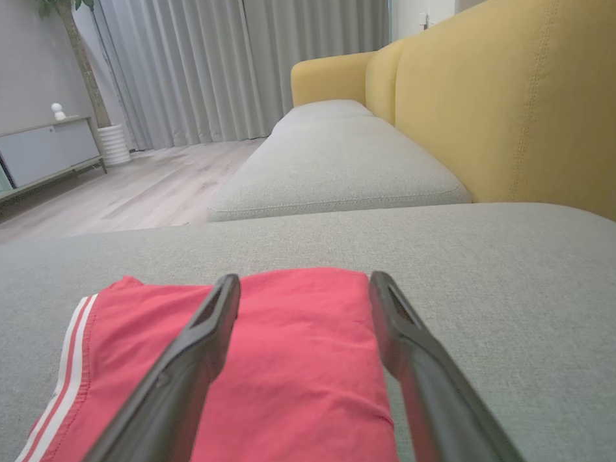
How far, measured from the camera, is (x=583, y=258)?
309 millimetres

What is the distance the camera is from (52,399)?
190mm

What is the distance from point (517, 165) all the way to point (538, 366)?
482 mm

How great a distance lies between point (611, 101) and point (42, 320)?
31.63 inches

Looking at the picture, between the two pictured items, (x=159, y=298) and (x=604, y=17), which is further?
(x=604, y=17)

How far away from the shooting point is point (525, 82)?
533 mm

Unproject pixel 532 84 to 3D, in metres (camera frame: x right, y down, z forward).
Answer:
(0.355, -0.232, 0.524)

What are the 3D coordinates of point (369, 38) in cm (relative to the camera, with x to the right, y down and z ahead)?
(62.6, -194.5, 340.4)

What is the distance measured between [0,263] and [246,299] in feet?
1.44

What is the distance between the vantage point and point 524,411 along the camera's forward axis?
0.17 meters

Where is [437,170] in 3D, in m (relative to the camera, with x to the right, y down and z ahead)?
(0.280, -0.131, 0.712)

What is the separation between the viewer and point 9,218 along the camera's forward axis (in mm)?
2008

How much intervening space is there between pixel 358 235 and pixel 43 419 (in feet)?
1.05

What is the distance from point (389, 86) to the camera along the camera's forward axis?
165.1cm

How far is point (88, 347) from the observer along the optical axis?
0.679 ft

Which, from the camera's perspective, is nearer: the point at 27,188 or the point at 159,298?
the point at 159,298

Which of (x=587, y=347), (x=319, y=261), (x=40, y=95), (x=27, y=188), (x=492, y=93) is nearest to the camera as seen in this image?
(x=587, y=347)

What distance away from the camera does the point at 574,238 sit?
350 mm

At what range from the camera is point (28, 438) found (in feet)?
0.57

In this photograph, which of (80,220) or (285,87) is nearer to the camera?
(80,220)

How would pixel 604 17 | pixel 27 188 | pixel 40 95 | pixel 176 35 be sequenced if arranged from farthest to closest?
pixel 176 35 > pixel 40 95 > pixel 27 188 > pixel 604 17

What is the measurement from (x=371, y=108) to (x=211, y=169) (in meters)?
1.28

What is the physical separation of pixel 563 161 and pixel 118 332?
67.7 cm
